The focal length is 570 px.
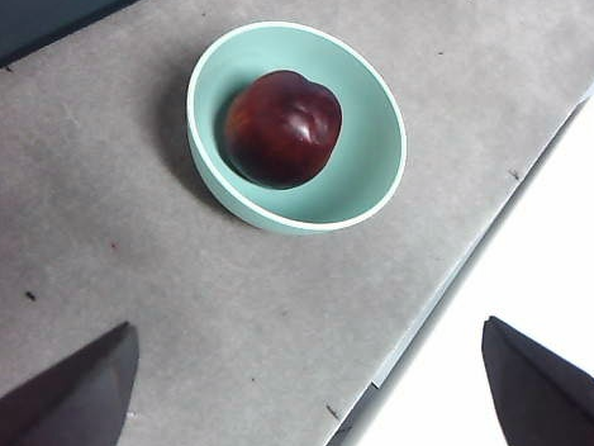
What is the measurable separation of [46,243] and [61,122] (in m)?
0.067

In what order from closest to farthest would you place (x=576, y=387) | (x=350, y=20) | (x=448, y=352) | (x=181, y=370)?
(x=576, y=387) < (x=181, y=370) < (x=448, y=352) < (x=350, y=20)

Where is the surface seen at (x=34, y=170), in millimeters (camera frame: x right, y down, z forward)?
(-131, -26, 292)

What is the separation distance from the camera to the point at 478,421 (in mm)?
335

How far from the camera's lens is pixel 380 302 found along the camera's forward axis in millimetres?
339

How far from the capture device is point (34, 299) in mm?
273

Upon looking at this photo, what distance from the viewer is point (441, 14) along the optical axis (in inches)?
17.41

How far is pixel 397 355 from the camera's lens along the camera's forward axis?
335mm

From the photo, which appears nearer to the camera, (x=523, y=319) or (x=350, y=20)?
(x=523, y=319)

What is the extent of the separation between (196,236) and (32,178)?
3.37 inches

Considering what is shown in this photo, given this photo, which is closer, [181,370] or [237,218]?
[181,370]

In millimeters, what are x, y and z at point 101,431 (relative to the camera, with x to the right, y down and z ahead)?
(-35, 38, 108)

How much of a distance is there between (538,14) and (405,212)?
0.830 ft

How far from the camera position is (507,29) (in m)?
0.465

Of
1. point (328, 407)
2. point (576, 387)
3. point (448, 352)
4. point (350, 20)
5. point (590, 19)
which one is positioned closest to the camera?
point (576, 387)

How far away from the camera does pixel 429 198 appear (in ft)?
1.239

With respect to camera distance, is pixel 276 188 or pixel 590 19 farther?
pixel 590 19

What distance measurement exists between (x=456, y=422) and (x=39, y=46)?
0.311 metres

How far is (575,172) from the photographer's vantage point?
17.18 inches

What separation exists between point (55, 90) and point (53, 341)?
13.2 cm

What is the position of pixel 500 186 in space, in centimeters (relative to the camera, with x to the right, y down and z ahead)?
(14.4, -2.6, 40.3)

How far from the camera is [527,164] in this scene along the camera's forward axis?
420 millimetres

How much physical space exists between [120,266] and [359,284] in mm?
133
